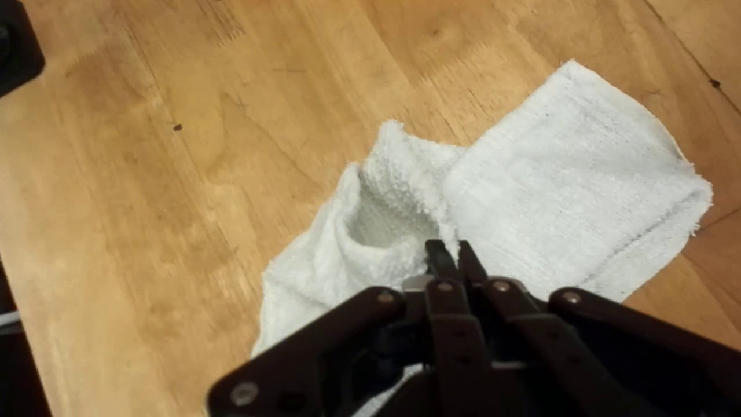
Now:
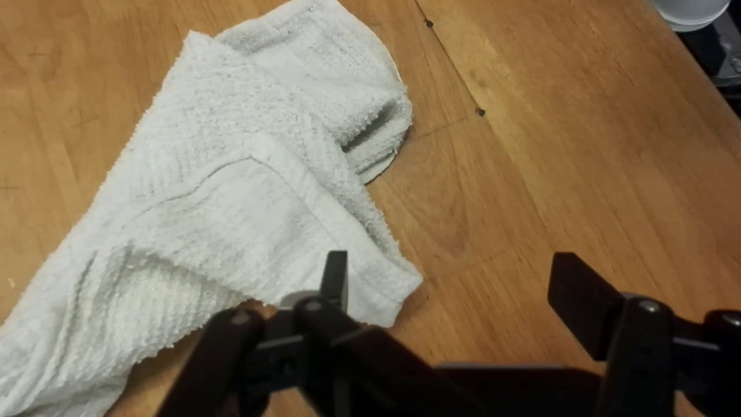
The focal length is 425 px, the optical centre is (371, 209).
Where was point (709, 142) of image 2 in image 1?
out of view
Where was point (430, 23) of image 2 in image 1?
[717, 83]
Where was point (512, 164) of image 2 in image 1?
out of view
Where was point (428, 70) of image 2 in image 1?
[723, 138]
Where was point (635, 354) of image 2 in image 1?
on the gripper
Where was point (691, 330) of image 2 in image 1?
on the gripper
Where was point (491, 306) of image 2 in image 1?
out of view
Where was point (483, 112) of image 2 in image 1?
out of view
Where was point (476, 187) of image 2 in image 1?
out of view
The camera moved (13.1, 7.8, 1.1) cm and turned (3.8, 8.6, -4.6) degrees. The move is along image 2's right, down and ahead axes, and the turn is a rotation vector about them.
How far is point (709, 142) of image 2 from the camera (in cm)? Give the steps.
Same point in image 1: out of view, so can't triangulate
Estimated depth ≈ 25.7 cm
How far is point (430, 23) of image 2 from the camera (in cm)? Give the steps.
Same point in image 1: (717, 83)
Lens distortion: small
With the camera's turn undone = (717, 83) rotated by (-3.8, -8.6, 4.6) degrees = (625, 146)
Disparity in x = 625 - 430 = 195 px
Pixels from centre = 625 - 371 = 254 px
Depth = (focal length · move right - pixels from centre · move ahead) / disparity = (425 · 13.1 - 254 · 1.1) / 195 = (5567.5 - 279.4) / 195 = 5288.1 / 195 = 27.1 cm
